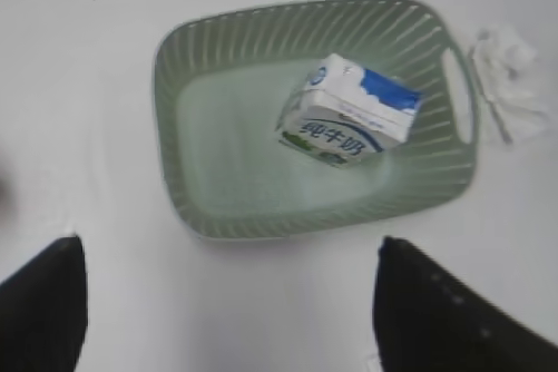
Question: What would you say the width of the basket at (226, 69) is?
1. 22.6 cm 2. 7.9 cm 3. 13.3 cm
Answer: 1

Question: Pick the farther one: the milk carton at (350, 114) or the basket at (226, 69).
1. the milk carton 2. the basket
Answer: 2

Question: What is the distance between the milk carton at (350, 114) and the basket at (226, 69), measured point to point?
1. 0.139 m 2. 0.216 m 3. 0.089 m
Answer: 1

